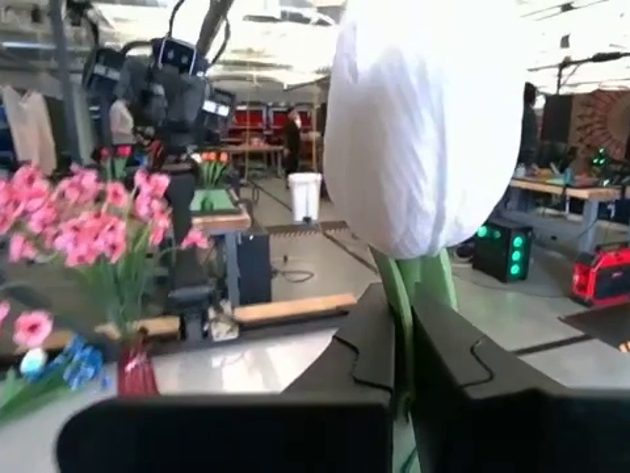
Question: The white tulip at (424, 125) is less than 0.03 metres from camera, true?
A: Yes
B: No
Answer: B: No

Question: Camera distance of the surface at (437, 220)?
A: 0.09 metres
B: 0.06 metres
Answer: A: 0.09 metres

Question: Could you check which is nearer to the camera, the surface at (532, 268) or the surface at (592, 285)?
A: the surface at (532, 268)
B: the surface at (592, 285)
Answer: B: the surface at (592, 285)

Question: How long would a straight line from the surface at (579, 260) to the white tulip at (424, 125) be?
A: 1.74 metres
B: 2.49 metres
C: 3.55 metres
D: 5.07 metres
Answer: C: 3.55 metres

Question: what is distance of the surface at (345, 192) to the camera
A: 0.16 metres
B: 0.09 metres
Answer: B: 0.09 metres

Question: I'm trying to figure out if the surface at (563, 118) or the surface at (579, 260) is closer to the camera. Which?
A: the surface at (563, 118)
B: the surface at (579, 260)
Answer: B: the surface at (579, 260)

